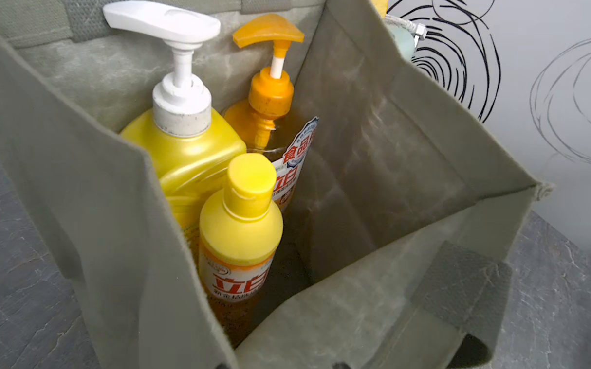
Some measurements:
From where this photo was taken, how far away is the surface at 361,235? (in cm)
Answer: Approximately 29.5 cm.
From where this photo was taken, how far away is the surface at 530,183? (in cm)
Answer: Approximately 17.9 cm.
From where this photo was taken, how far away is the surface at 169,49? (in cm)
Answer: Approximately 19.7 cm.
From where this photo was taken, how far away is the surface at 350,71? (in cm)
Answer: Approximately 25.7 cm.
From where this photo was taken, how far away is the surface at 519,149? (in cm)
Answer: Approximately 64.7 cm.
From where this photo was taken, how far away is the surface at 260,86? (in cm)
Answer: Approximately 25.7 cm.
